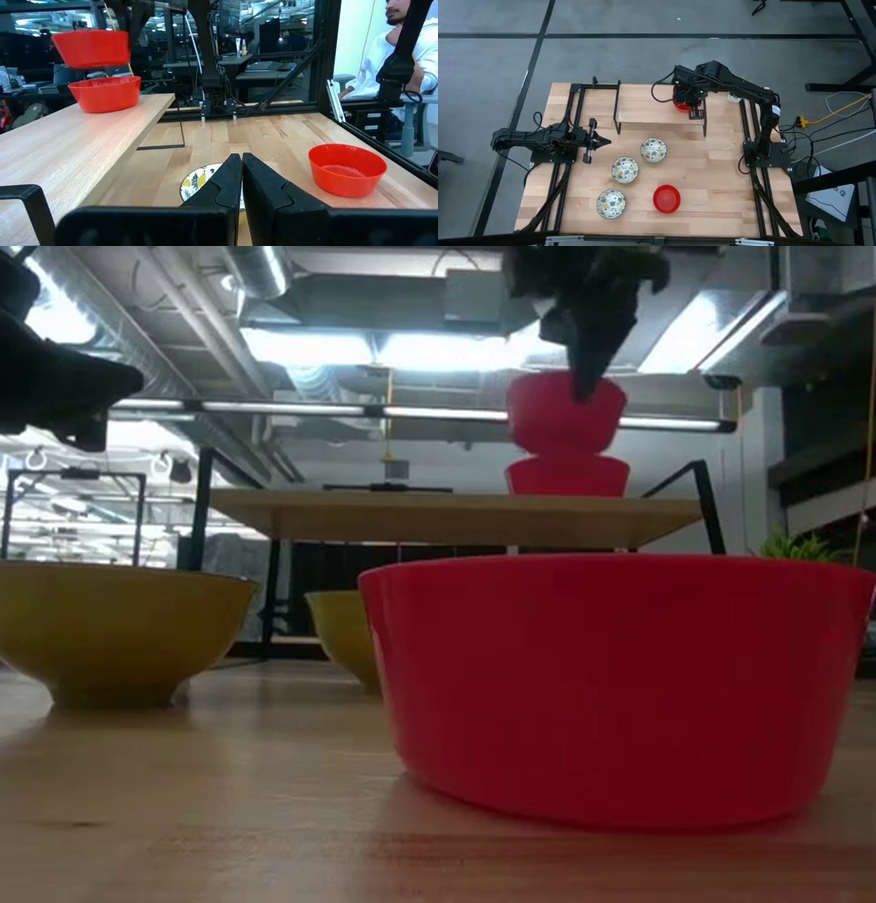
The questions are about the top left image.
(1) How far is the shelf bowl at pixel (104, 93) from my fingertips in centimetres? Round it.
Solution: I estimate 33cm.
